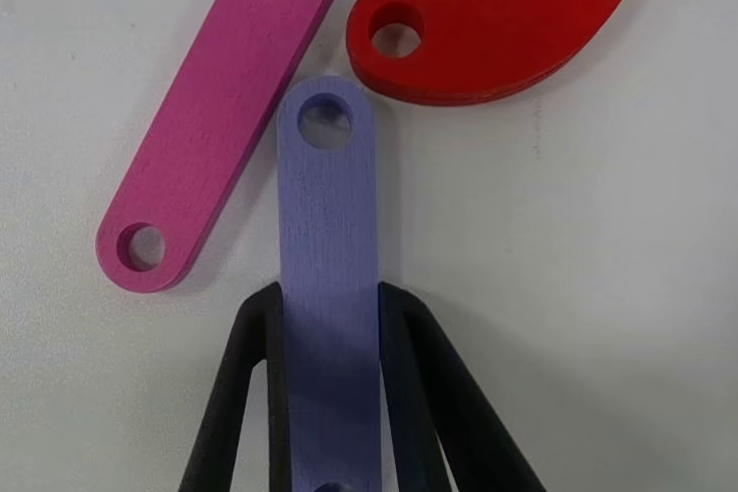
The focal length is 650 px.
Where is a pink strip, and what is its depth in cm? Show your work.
Position in the image: (266, 11)
Edges: (164, 98), (254, 145)
Size in pixels = sqrt((254 - 164)^2 + (145 - 98)^2) = 102 px
Physical size: about 1.9 cm
Distance = focal length * physical size / size in pixels = 650 * 1.9 / 102 = 12.1 cm
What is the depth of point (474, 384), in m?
0.098
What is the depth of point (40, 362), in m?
0.131
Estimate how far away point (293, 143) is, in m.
0.118
